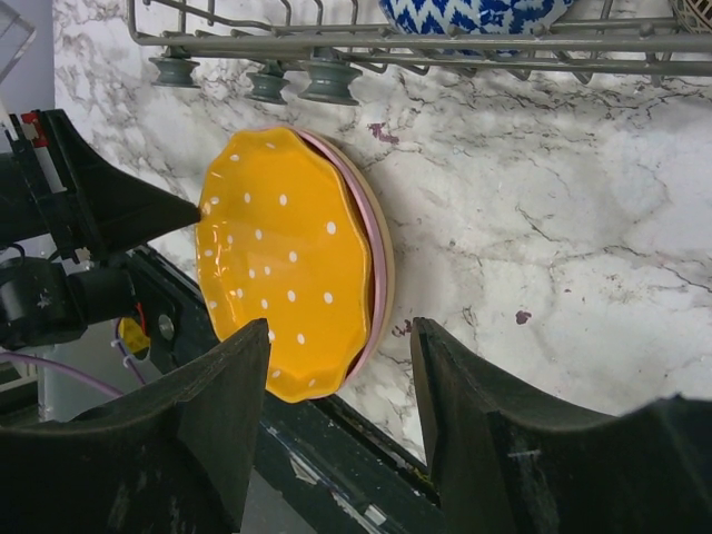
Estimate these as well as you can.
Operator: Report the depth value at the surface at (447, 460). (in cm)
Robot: The surface at (447, 460) sits 10.1 centimeters from the camera.
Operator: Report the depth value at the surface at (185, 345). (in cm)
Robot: The surface at (185, 345) sits 48.8 centimeters from the camera.
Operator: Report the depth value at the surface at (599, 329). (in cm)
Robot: The surface at (599, 329) sits 23.3 centimeters from the camera.
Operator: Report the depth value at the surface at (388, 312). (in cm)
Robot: The surface at (388, 312) sits 28.6 centimeters from the camera.
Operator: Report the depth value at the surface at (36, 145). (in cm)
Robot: The surface at (36, 145) sits 26.1 centimeters from the camera.
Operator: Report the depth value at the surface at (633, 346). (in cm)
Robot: The surface at (633, 346) sits 22.4 centimeters from the camera.
